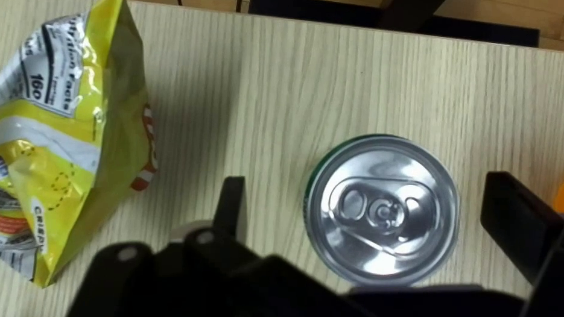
closer: the yellow chip bag near (x=55, y=147) or the green Sprite can near (x=383, y=213): The green Sprite can.
camera-to-pixel (x=78, y=291) distance: 9.7 cm.
pixel (x=441, y=146) vs pixel (x=329, y=162) nearer camera: Pixel (x=329, y=162).
deeper of pixel (x=517, y=230) and pixel (x=14, y=2): Pixel (x=14, y=2).
pixel (x=436, y=44) depth value: 26.7 cm.
pixel (x=543, y=72) camera depth: 26.6 cm.
point-to-point distance pixel (x=436, y=44)–pixel (x=329, y=162): 15.1 cm.
